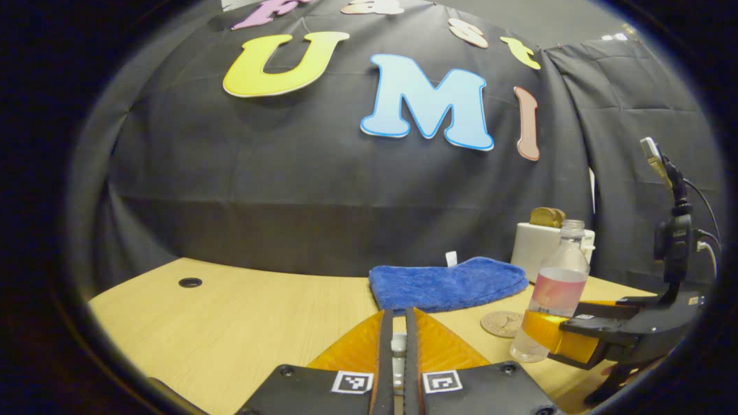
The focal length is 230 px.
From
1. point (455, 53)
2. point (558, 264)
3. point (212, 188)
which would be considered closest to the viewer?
point (558, 264)

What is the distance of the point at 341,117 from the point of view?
49.5 centimetres

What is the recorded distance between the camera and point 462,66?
53.9cm

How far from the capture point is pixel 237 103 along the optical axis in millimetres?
450

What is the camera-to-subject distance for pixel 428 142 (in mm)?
526

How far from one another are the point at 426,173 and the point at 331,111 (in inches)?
11.57

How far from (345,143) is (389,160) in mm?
113

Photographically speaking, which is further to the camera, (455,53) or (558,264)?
(455,53)

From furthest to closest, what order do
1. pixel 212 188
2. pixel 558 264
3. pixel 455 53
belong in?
1. pixel 455 53
2. pixel 212 188
3. pixel 558 264

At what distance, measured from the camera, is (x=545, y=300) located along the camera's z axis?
0.521 ft

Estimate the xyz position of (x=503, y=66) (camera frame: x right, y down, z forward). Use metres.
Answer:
(0.483, -0.629, 0.564)

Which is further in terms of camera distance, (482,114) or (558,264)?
(482,114)

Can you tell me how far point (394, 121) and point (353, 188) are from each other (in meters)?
0.217

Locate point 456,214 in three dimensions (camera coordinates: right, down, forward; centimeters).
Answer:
(22.5, 1.8, 54.0)

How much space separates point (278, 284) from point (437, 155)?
19.99 inches

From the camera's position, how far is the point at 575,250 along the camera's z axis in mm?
154

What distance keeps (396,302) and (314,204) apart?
11.71 inches

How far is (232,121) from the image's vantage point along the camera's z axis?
45.2cm

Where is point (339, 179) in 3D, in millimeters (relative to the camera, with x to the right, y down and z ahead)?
(-69, -72, 498)

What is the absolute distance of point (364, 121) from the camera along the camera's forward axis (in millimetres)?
504

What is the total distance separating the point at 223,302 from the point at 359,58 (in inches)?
28.46

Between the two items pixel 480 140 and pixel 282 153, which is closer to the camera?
pixel 282 153

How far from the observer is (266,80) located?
17.88 inches
